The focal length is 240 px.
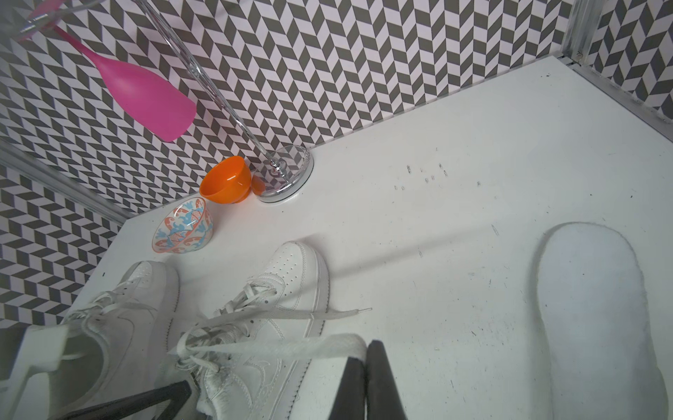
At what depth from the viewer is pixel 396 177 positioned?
40.2 centimetres

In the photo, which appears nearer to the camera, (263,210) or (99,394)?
(99,394)

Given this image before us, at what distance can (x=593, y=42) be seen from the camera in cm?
41.7

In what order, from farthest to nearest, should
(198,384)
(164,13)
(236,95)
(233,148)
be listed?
1. (233,148)
2. (236,95)
3. (164,13)
4. (198,384)

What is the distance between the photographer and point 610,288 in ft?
0.732

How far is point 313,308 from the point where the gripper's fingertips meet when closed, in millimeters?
205

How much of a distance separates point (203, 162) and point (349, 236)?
441mm

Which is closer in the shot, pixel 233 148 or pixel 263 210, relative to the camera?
pixel 263 210

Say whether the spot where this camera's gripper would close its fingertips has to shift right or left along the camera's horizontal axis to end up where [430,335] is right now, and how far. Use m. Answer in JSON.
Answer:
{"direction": "right", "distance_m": 0.089}

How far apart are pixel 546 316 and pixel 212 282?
1.544 feet

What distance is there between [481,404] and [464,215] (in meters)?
0.197

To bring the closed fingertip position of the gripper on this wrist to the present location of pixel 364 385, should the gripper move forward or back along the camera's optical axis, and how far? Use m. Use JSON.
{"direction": "back", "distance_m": 0.025}

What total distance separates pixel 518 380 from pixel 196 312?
444mm

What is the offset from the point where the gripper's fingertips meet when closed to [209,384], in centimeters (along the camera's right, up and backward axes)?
(-12.5, -8.8, -11.3)

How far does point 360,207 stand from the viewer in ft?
1.285

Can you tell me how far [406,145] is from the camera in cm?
43.9

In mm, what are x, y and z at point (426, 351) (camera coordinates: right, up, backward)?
(83, -134, -251)

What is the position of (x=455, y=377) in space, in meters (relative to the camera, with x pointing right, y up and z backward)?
(0.105, -0.147, -0.231)

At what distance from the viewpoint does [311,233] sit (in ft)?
1.302

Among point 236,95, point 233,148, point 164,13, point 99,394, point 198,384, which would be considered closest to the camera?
point 198,384

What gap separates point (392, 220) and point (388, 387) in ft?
0.973

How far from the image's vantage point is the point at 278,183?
484 mm

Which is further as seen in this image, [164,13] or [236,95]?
[236,95]

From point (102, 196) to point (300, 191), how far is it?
1.889 ft

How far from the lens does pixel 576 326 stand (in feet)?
0.712

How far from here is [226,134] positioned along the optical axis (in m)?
0.527

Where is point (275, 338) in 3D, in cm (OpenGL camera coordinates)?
(-8.0, -12.5, -25.9)
